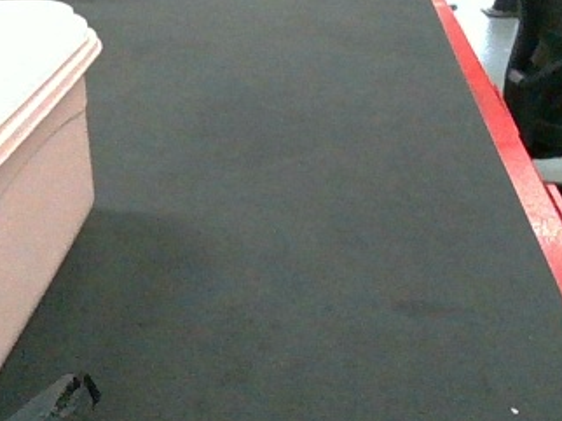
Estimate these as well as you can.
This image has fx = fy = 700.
How far from the camera would you say the spot at (x=161, y=21) is? No need to be exact. -> The depth is 112 centimeters.
Roughly how far is the spot at (x=241, y=140) from the spot at (x=267, y=346) in the actual scene? No need to be exact. -> The distance is about 33 centimeters.
camera to the spot at (x=418, y=165) distance pls
No need to be exact. -> It's roughly 67 centimeters from the lens.
How far away does the spot at (x=267, y=346) sit from the point where this was shot? No need to be exact. -> Depth: 43 centimeters.
